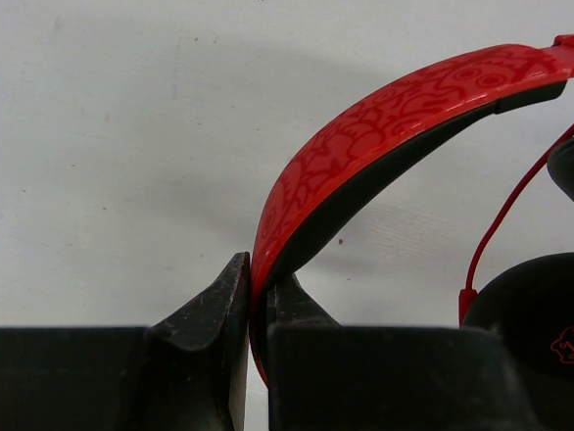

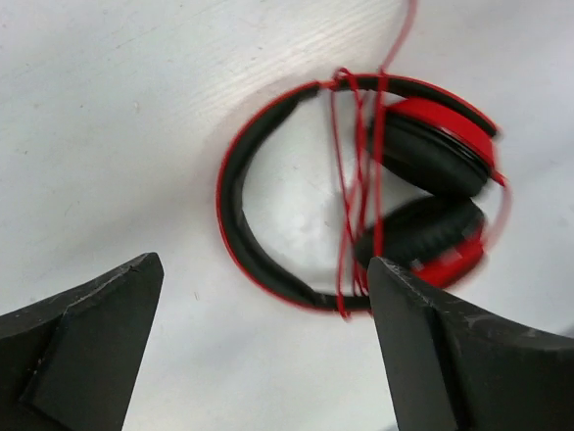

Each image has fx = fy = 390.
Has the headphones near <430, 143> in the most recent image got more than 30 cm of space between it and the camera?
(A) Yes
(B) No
(B) No
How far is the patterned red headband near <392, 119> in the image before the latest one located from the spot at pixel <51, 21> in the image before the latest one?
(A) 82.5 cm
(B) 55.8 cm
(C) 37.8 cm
(C) 37.8 cm
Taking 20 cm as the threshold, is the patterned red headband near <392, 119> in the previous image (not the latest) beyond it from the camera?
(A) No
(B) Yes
(A) No
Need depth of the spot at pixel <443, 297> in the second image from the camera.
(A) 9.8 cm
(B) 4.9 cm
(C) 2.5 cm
(A) 9.8 cm
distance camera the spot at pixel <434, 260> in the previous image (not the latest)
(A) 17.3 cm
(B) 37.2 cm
(B) 37.2 cm
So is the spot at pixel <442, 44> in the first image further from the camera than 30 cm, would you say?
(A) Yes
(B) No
(A) Yes
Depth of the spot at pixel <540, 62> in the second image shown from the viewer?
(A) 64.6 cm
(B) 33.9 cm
(B) 33.9 cm
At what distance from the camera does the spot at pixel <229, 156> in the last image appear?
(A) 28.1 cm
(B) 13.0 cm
(A) 28.1 cm
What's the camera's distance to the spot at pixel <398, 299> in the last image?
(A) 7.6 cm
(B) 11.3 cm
(B) 11.3 cm
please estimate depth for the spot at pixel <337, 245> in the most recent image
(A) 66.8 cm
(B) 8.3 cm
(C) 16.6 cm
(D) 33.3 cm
(D) 33.3 cm
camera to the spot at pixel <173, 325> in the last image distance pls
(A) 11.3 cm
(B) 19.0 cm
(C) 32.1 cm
(C) 32.1 cm
